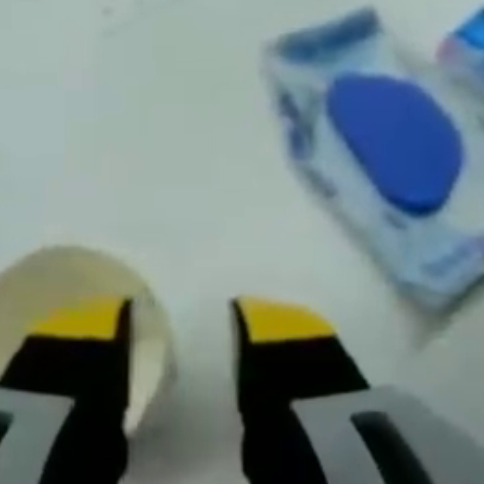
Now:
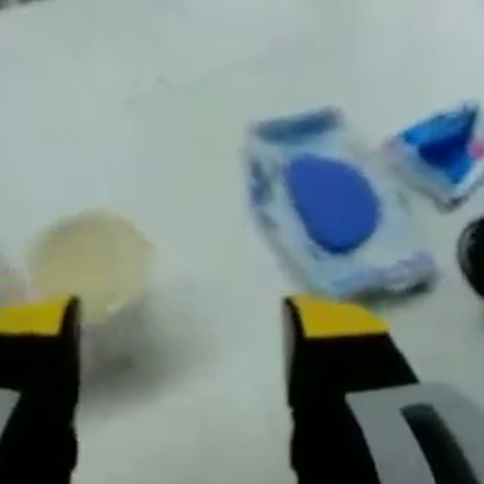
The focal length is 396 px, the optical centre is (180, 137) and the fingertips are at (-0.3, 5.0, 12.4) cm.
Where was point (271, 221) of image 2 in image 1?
[324, 181]
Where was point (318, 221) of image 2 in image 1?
[387, 172]
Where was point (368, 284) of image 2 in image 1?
[475, 262]
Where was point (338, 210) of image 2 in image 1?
[413, 151]
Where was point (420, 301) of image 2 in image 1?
out of view
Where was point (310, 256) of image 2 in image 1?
[391, 229]
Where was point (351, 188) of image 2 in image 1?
[421, 116]
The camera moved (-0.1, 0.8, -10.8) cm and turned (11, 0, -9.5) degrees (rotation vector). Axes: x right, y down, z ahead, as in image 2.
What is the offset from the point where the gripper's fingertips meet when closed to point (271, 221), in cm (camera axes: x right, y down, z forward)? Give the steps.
Match in image 1: (324, 181)
Lens distortion: small
With the camera's turn undone = (324, 181) rotated by (-11, 0, 9.5) degrees = (315, 285)
Parallax in y = 285 − 221 = 64 px
Pixels from centre = 285 − 137 = 148 px
Depth = (focal length × move down − pixels from centre × move ahead) ÷ parallax = (396 × 0.8 − 148 × (-10.8)) ÷ 64 = (316.8 − (-1598.4)) ÷ 64 = 1915.2 ÷ 64 = 29.9 cm
Right of the camera ≈ 7.2 cm
Down from the camera ≈ 6.6 cm
From the fingertips = (right, down, depth) − fingertips = (7.2, 6.6, 29.9) − (-0.3, 5.0, 12.4) = (7.5, 1.6, 17.5) cm
Between the fingers? no
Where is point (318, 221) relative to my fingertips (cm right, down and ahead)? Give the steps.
Match in image 1: (387, 172)
Lens distortion: large, but it has little effect on this depth
With the camera's turn undone = (387, 172) rotated by (-11, 0, 9.5) degrees = (381, 287)
Parallax in y = 287 − 221 = 66 px
Pixels from centre = 287 − 137 = 150 px
Depth = (focal length × move down − pixels from centre × move ahead) ÷ parallax = (396 × 0.8 − 150 × (-10.8)) ÷ 66 = (316.8 − (-1620)) ÷ 66 = 1936.8 ÷ 66 = 29.3 cm
Right of the camera ≈ 10.9 cm
Down from the camera ≈ 6.6 cm
From the fingertips = (right, down, depth) − fingertips = (10.9, 6.6, 29.3) − (-0.3, 5.0, 12.4) = (11.2, 1.6, 16.9) cm
Between the fingers? no
